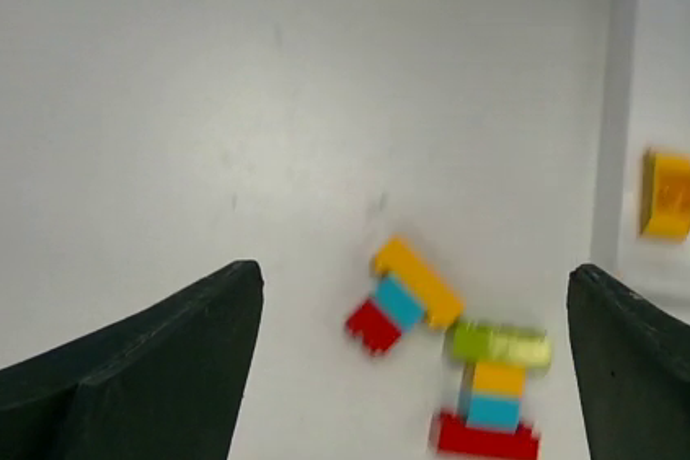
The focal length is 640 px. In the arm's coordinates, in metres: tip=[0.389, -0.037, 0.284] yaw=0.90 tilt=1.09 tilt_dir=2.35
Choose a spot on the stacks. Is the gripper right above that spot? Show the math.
Stacks: pixel (403, 292)
Going straight down, the gripper lands at: (337, 306)
Error right in the image ≈ 0.038 m
Error up in the image ≈ 0.007 m
Image right, in the arm's axes = (cos(yaw), sin(yaw)) = (cos(0.90), sin(0.90)) = (0.622, 0.783)
Image up, in the arm's axes = (-sin(yaw), cos(yaw)) = (-0.783, 0.622)
Move = error right × image right + error up × image up = 0.038 × (0.622, 0.783) + 0.007 × (-0.783, 0.622) = (0.018, 0.034) m
New position = tip + move = (0.389, -0.037) + (0.018, 0.034) = (0.407, -0.003) m
Distance to move = √(0.018² + 0.034²) = 0.038 m
Lined up (within 0.02 m)? 0.038 ≥ 0.02, so no
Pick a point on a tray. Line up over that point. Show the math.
Tray: pixel (623, 95)
Going straight down, the gripper lands at: (337, 306)
Error right in the image ≈ 0.199 m
Error up in the image ≈ 0.151 m
Image right, in the arm's axes = (cos(yaw), sin(yaw)) = (cos(0.90), sin(0.90)) = (0.622, 0.783)
Image up, in the arm's axes = (-sin(yaw), cos(yaw)) = (-0.783, 0.622)
Move = error right × image right + error up × image up = 0.199 × (0.622, 0.783) + 0.151 × (-0.783, 0.622) = (0.006, 0.250) m
New position = tip + move = (0.389, -0.037) + (0.006, 0.250) = (0.395, 0.213) m
Distance to move = √(0.006² + 0.250²) = 0.250 m
Already lined up (within 0.02 m)? 0.250 ≥ 0.02, so no
